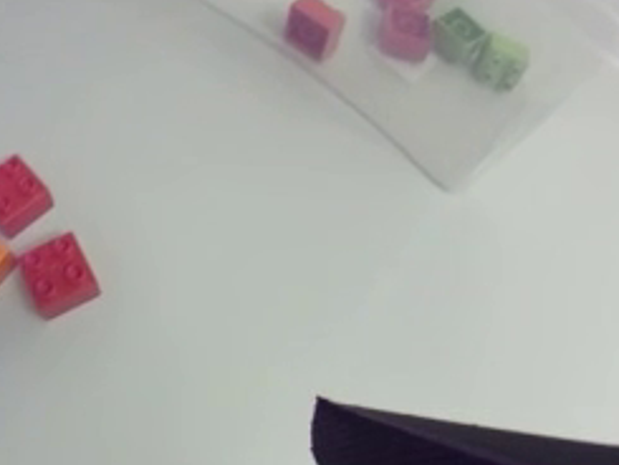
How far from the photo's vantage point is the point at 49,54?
0.331 meters

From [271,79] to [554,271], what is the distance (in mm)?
218

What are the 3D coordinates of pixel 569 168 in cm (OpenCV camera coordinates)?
(19.4, -4.8, 39.0)

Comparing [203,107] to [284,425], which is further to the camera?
[203,107]

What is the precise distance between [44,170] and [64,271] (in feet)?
0.251

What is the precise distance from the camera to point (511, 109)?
10.50 inches

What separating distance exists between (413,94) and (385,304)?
0.115 metres

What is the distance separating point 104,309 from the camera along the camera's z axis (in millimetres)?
273

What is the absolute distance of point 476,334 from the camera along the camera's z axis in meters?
0.317

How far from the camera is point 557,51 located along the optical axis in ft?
0.726

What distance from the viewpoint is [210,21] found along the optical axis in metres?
0.369

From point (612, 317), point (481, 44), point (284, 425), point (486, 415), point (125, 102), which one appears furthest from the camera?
point (612, 317)

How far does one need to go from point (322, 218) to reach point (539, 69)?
146 mm

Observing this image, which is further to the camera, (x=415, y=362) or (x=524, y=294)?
(x=524, y=294)

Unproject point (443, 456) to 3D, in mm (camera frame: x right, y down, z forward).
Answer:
(18, 27, 68)

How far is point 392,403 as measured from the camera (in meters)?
0.289

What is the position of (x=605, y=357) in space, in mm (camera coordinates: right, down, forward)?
(198, 74, 334)

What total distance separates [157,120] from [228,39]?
8.2 centimetres

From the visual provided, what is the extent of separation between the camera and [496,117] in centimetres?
27.8

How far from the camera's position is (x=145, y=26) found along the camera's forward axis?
356 millimetres

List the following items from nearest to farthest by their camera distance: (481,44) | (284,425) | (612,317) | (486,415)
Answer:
(481,44)
(284,425)
(486,415)
(612,317)

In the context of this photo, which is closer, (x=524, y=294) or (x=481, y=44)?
(x=481, y=44)

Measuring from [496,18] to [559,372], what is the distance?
205 mm
